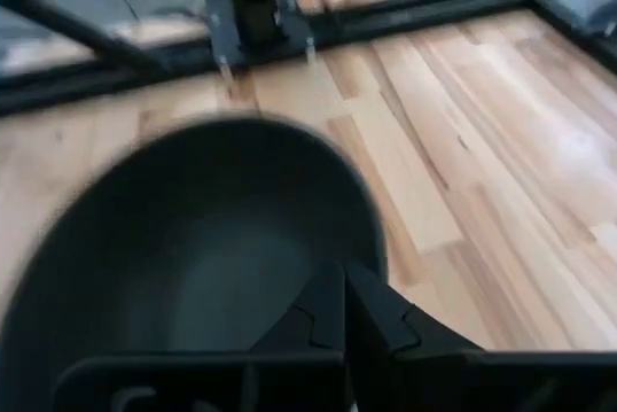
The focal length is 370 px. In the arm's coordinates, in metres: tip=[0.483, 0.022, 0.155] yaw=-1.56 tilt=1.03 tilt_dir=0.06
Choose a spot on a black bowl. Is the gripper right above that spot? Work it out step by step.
Black bowl: pixel (177, 264)
Where the gripper would land: (349, 397)
Gap right in the image ≈ -0.084 m
Gap up in the image ≈ 0.041 m
Image right, in the arm's axes = (cos(yaw), sin(yaw)) = (cos(-1.56), sin(-1.56)) = (0.011, -1.000)
Image up, in the arm's axes = (-sin(yaw), cos(yaw)) = (1.000, 0.011)
Move = gap right * image right + gap up * image up = -0.084 * (0.011, -1.000) + 0.041 * (1.000, 0.011) = (0.040, 0.084) m
New position = tip + move = (0.483, 0.022) + (0.040, 0.084) = (0.523, 0.106) m
Distance to move = sqrt(0.040^2 + 0.084^2) = 0.093 m
Lined up (within 0.02 m)? 0.093 >= 0.02, so no
